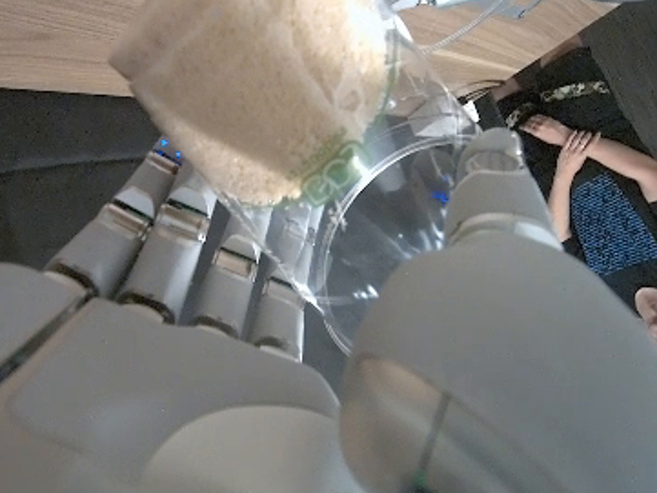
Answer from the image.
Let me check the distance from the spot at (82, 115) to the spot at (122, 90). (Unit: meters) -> Approx. 0.063 meters.
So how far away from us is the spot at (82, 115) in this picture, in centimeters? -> Approx. 47.2 centimeters.
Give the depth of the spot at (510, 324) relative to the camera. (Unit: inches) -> Approx. 2.2 inches.
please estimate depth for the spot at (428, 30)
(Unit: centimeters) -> Approx. 67.3 centimeters.
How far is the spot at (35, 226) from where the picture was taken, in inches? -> Approx. 16.1 inches.
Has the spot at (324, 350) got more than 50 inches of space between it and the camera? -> No.
